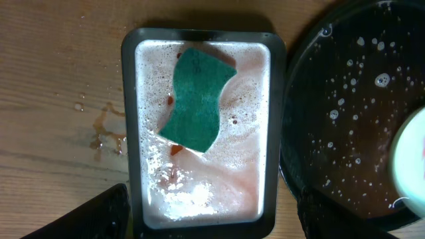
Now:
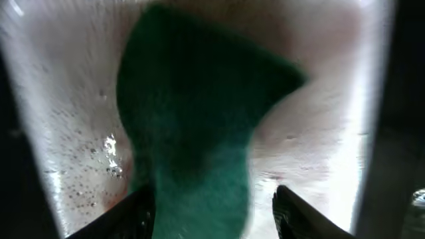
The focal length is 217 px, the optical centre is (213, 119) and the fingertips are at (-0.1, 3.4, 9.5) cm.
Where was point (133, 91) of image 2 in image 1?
[179, 74]
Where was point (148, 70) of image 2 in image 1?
[185, 67]
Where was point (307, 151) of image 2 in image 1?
[247, 106]
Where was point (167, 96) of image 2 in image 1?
[191, 76]
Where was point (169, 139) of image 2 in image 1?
[190, 91]
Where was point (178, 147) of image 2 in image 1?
[193, 94]
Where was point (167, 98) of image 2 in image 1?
[191, 76]
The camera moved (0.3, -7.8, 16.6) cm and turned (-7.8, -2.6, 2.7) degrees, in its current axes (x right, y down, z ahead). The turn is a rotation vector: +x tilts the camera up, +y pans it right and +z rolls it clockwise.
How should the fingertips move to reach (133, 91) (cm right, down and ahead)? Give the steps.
In image 1: (179, 74)
Lens distortion: small
With the camera's turn undone = (179, 74) rotated by (7.8, 2.6, -2.7) degrees = (185, 44)
Disparity in x = 185 - 133 = 52 px
Pixels from centre = 185 - 213 = -28 px
Depth = (focal length * move right - pixels from centre * move ahead) / disparity = (217 * 0.3 - (-28) * 16.6) / 52 = (65.1 - (-464.8)) / 52 = 529.9 / 52 = 10.2 cm
Right of the camera = (x - centre x) * depth / focal length = (133 - 213) * 10.2 / 217 = -3.8 cm
Down from the camera = (y - centre y) * depth / focal length = (91 - 119) * 10.2 / 217 = -1.3 cm
From the fingertips = (right, down, depth) - fingertips = (-3.8, -1.3, 10.2) - (-0.1, 3.4, 9.5) = (-3.7, -4.7, 0.7) cm
If I closed now, would that point be between the fingertips? no
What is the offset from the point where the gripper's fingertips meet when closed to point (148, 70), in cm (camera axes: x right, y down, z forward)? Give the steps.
In image 1: (185, 67)
Lens distortion: small
With the camera's turn undone = (185, 67) rotated by (7.8, 2.6, -2.7) degrees = (191, 36)
Disparity in x = 191 - 148 = 43 px
Pixels from centre = 191 - 213 = -22 px
Depth = (focal length * move right - pixels from centre * move ahead) / disparity = (217 * 0.3 - (-22) * 16.6) / 43 = (65.1 - (-365.2)) / 43 = 430.3 / 43 = 10.0 cm
Right of the camera = (x - centre x) * depth / focal length = (148 - 213) * 10.0 / 217 = -3.0 cm
Down from the camera = (y - centre y) * depth / focal length = (70 - 119) * 10.0 / 217 = -2.3 cm
From the fingertips = (right, down, depth) - fingertips = (-3.0, -2.3, 10.0) - (-0.1, 3.4, 9.5) = (-2.9, -5.7, 0.5) cm
If I closed now, would that point be between the fingertips? no
